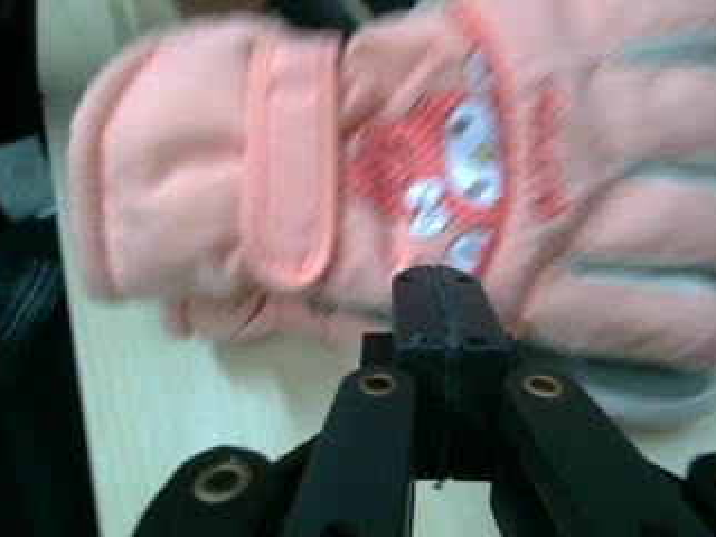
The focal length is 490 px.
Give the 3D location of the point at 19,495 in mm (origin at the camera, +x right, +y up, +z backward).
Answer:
(-191, -129, -282)

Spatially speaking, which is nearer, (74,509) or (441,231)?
(441,231)

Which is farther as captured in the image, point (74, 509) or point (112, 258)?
point (74, 509)

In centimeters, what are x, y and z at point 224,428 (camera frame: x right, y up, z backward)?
(-5.0, -6.1, -18.7)

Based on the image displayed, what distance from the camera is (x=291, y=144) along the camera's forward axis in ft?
0.472

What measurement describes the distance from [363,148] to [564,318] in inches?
2.94

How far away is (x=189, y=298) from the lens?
0.172 meters

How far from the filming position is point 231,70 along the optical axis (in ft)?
0.484

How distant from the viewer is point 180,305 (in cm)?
17.8

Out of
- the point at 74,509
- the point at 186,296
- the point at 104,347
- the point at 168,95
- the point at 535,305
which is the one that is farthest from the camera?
the point at 74,509

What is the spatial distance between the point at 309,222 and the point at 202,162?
0.038 meters

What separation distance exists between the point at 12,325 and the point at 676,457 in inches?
14.51

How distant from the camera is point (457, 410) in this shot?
2.98 inches

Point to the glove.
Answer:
[410,191]

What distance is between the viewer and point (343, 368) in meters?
0.187

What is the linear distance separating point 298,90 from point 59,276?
271 millimetres

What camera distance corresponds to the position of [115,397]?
206 mm

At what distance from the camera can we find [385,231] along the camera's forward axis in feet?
0.476
